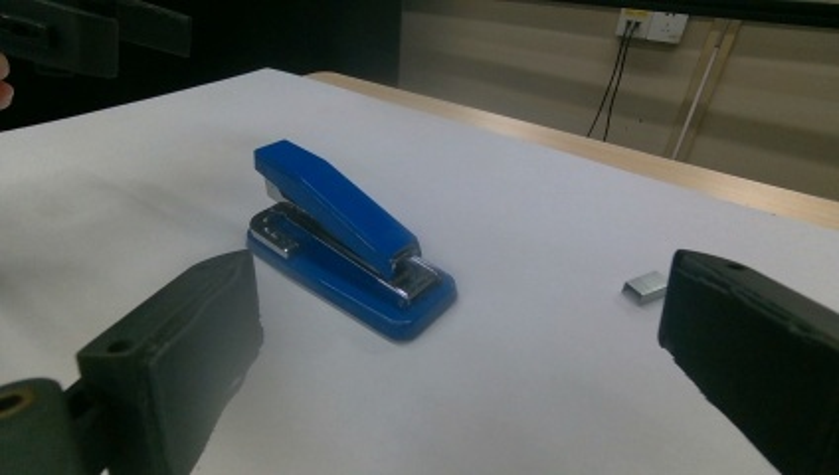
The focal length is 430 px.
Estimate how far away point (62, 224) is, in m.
0.29
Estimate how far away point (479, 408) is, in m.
0.18
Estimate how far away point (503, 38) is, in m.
1.43
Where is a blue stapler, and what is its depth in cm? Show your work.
Location: (327, 236)
Edges: (312, 289), (371, 200)
Apparent size = √((371 − 312)² + (289 − 200)²) = 107 px
Physical size ≈ 5.8 cm
Depth = focal length × physical size / apparent size = 430 × 5.8 / 107 = 23.3 cm
